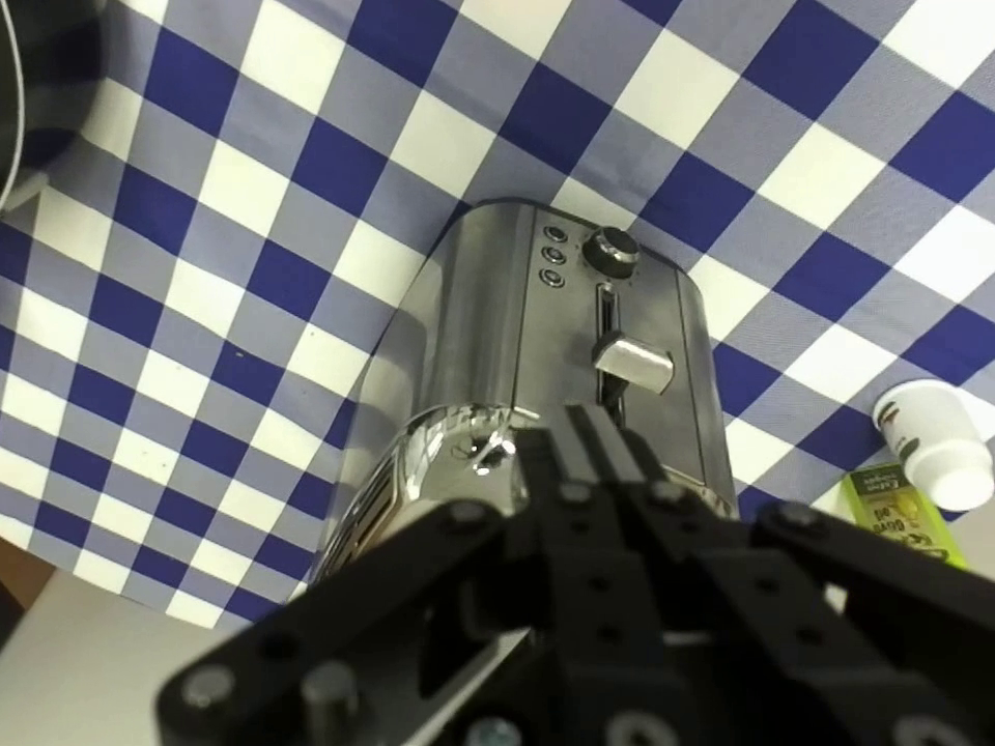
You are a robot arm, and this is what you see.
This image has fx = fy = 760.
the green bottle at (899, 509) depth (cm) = 45.2
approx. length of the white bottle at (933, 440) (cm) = 7.7
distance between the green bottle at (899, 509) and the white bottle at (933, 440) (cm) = 6.1
